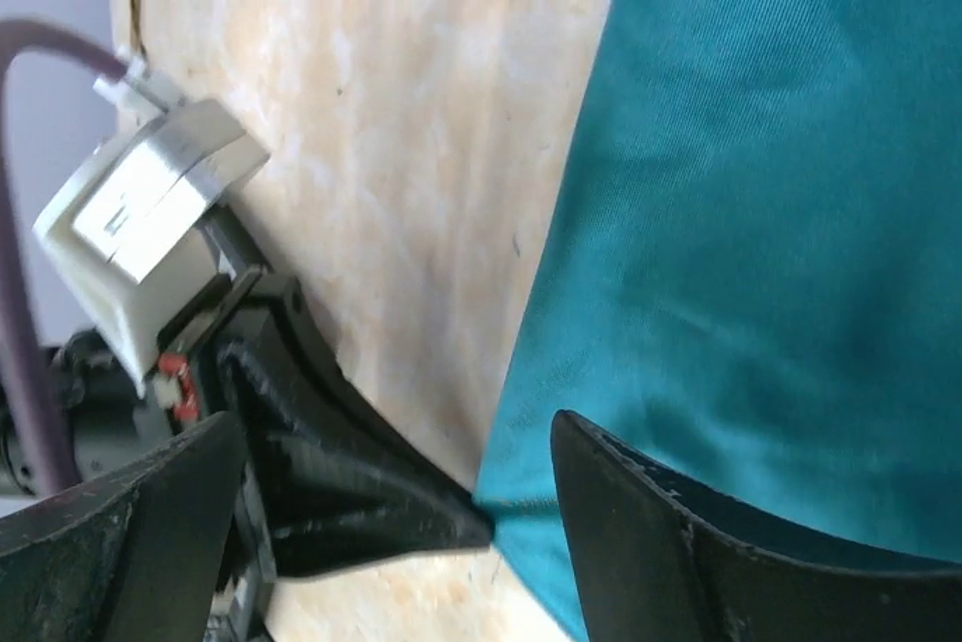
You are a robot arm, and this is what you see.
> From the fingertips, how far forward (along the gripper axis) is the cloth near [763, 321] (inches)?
about 0.5 in
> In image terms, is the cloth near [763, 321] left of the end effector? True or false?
false
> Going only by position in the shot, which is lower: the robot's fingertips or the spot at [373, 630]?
the spot at [373, 630]
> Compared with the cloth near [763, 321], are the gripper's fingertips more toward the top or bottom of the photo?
bottom
